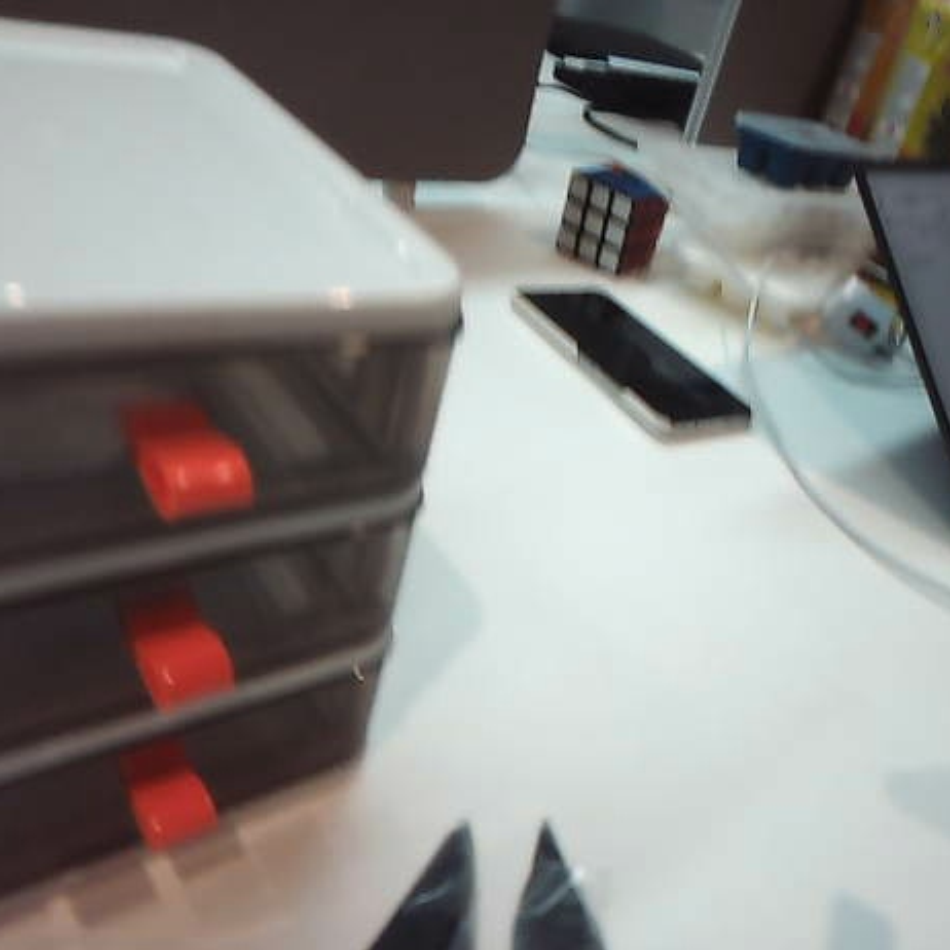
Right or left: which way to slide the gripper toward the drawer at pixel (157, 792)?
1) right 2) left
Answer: 2) left
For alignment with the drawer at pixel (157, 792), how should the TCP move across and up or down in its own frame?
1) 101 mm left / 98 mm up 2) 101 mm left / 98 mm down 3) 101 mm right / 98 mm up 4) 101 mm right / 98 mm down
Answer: 2) 101 mm left / 98 mm down
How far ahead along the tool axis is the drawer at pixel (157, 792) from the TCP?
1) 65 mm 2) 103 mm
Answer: 2) 103 mm
